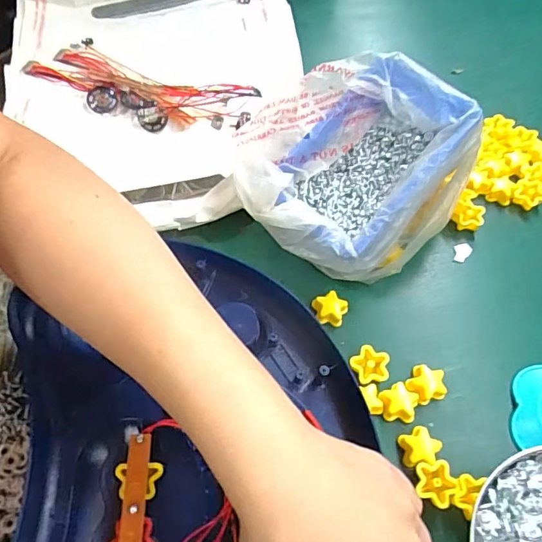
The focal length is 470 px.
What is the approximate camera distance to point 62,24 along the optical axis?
56.4 cm

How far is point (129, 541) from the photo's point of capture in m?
0.26

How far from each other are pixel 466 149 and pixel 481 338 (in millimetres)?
142

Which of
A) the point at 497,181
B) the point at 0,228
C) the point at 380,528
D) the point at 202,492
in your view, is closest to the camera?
the point at 380,528

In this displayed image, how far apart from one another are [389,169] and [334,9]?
1.050 feet

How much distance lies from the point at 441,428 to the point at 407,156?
0.21 meters

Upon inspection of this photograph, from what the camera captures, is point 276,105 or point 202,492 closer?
point 202,492

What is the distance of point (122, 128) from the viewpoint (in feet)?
1.52

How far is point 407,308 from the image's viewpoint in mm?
368

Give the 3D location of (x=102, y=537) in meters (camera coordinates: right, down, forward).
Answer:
(-0.095, 0.150, 0.263)

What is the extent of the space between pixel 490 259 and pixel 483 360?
3.65 inches

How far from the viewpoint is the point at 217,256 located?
327 mm

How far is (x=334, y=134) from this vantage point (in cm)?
37.2

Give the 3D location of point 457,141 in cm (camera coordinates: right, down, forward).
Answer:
(13.5, -9.3, 33.8)

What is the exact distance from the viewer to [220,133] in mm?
462

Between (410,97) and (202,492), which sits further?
(410,97)

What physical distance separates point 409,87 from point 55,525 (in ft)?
1.24

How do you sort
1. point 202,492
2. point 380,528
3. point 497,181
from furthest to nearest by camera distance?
point 497,181 → point 202,492 → point 380,528

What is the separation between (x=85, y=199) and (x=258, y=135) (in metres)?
0.18

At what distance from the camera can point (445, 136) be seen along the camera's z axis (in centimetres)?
34.4

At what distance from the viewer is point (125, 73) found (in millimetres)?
480

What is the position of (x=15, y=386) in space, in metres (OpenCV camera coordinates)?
(-0.179, 0.081, 0.327)
